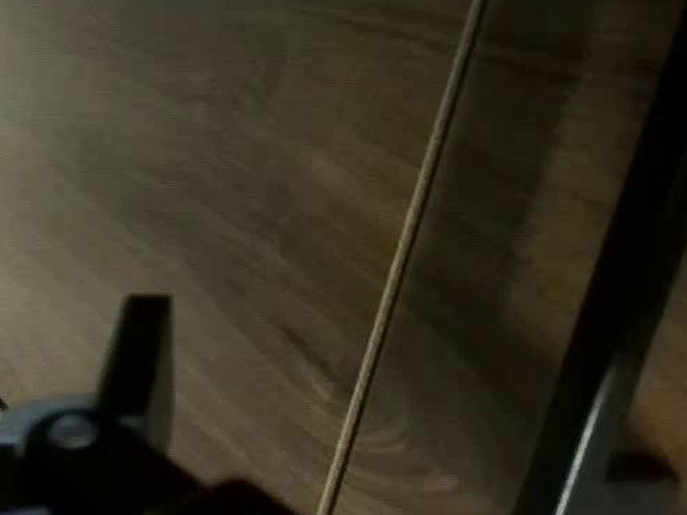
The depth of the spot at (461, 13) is 0.248m.
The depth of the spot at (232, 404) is 0.307m.
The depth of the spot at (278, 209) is 0.296m.
